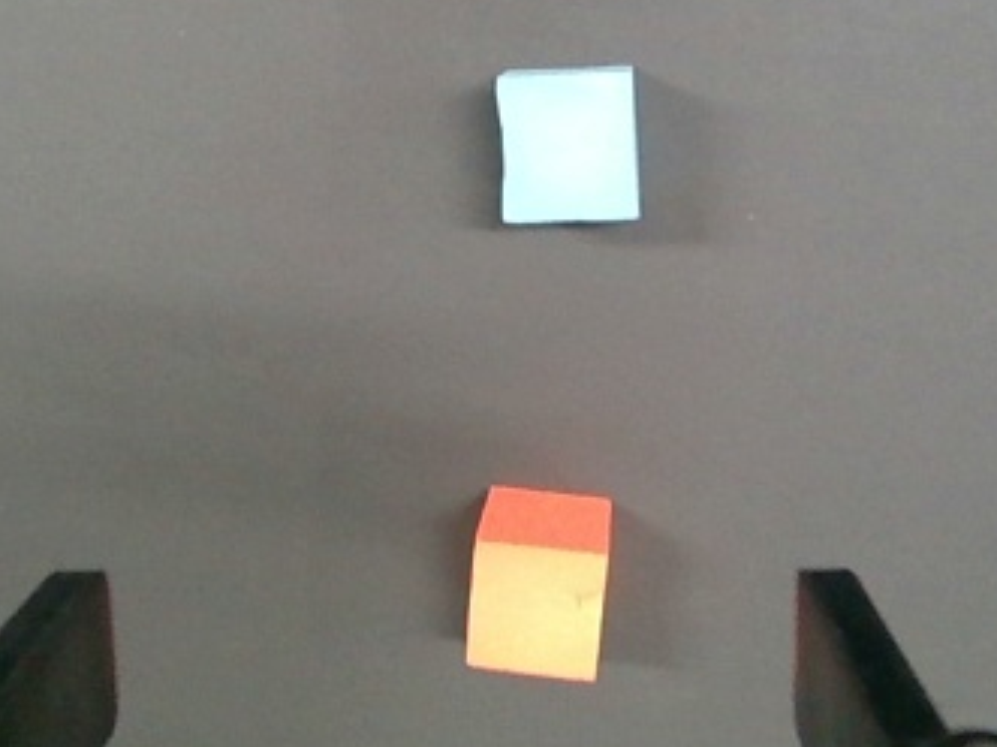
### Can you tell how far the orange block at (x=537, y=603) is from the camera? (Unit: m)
approx. 0.528 m

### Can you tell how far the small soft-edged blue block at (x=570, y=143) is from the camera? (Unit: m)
approx. 0.526 m

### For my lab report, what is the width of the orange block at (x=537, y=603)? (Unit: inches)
approx. 2.3 in

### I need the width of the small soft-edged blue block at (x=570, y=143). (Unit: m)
approx. 0.060 m

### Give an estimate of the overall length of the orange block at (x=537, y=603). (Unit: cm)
approx. 8.2 cm

